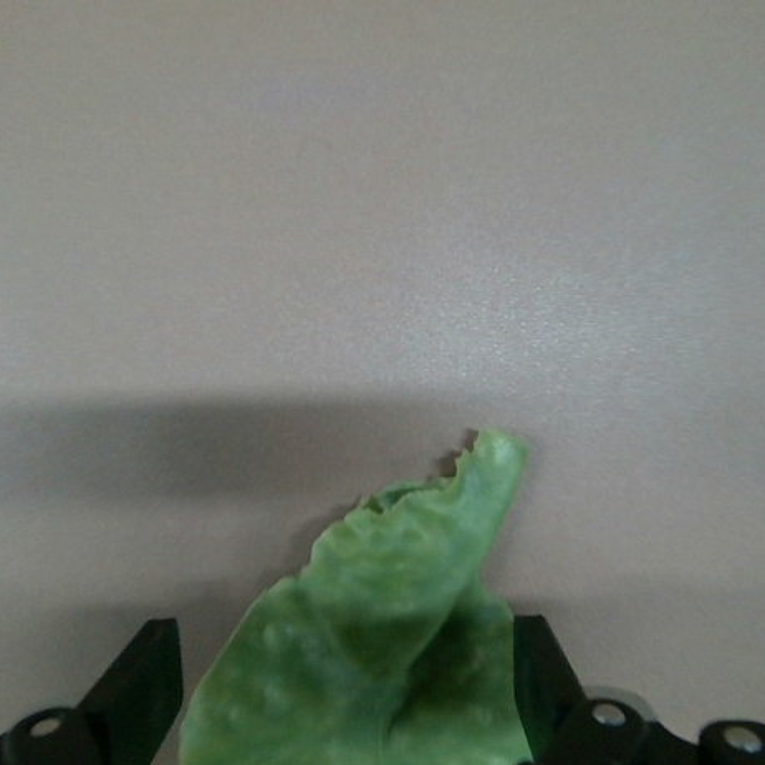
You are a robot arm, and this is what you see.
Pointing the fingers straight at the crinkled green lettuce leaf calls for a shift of 4 millimetres right and 7 millimetres down.
